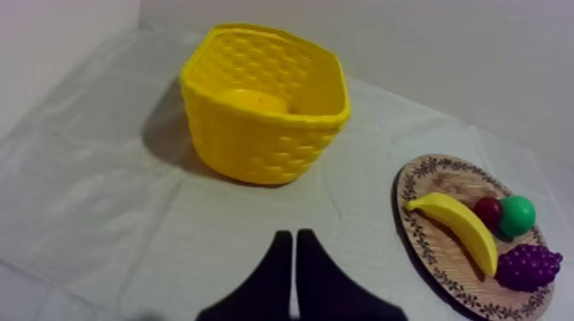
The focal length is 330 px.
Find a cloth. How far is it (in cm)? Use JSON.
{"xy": [102, 213], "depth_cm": 30.4}
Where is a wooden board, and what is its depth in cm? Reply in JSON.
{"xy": [444, 256], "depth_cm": 36.5}
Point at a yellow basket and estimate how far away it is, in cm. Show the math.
Pixel: (256, 128)
Endpoints: (181, 74), (334, 135)
Size in the image = √((334 − 181)² + (135 − 74)²) = 165 px
Physical size ≈ 17.2 cm
Depth = focal length × physical size ÷ size in the image = 330 × 17.2 ÷ 165 = 34.4 cm
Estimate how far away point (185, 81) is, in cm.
30.9
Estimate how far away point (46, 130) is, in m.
0.359
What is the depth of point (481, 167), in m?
0.557
